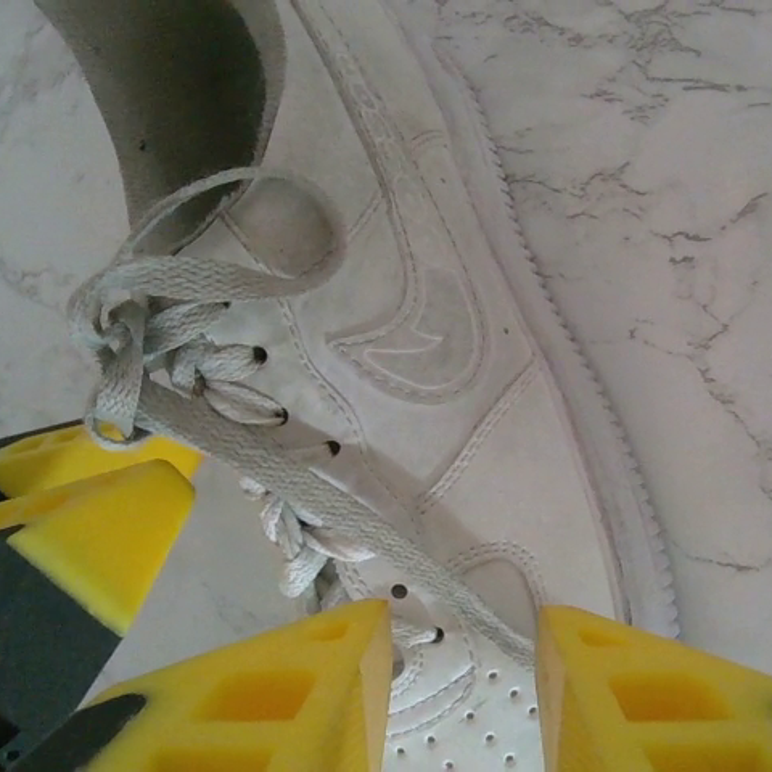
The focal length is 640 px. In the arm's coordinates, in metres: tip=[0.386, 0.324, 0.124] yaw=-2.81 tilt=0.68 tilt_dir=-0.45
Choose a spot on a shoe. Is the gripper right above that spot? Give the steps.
Shoe: at (320, 309)
Spot straight below the gripper: (624, 538)
Error right in the picture ≈ -0.048 m
Error up in the picture ≈ 0.055 m
Picture right, in the arm's axes = (cos(yaw), sin(yaw)) = (cos(-2.81), sin(-2.81)) = (-0.946, -0.326)
Picture up, in the arm's axes = (-sin(yaw), cos(yaw)) = (0.326, -0.946)
Move = error right × picture right + error up × picture up = -0.048 × (-0.946, -0.326) + 0.055 × (0.326, -0.946) = (0.063, -0.036) m
Goal = tip + move = (0.386, 0.324) + (0.063, -0.036) = (0.449, 0.288) m
Length of the move = √(0.063² + (-0.036)²) = 0.073 m
Lined up (within 0.02 m)? 0.073 ≥ 0.02, so no
